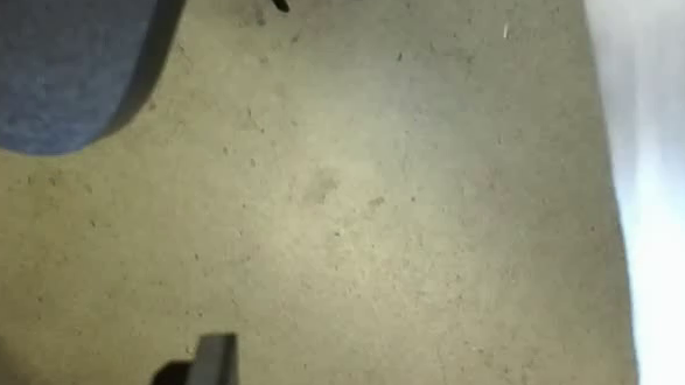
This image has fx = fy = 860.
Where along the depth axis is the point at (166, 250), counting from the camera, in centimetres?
107.2 centimetres
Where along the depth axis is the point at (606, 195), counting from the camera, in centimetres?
96.7 centimetres
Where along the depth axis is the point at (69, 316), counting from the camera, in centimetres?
111.1 centimetres
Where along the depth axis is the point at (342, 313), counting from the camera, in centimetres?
105.4 centimetres
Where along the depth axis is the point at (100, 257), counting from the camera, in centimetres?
108.5 centimetres
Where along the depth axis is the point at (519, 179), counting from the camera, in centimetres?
97.9 centimetres
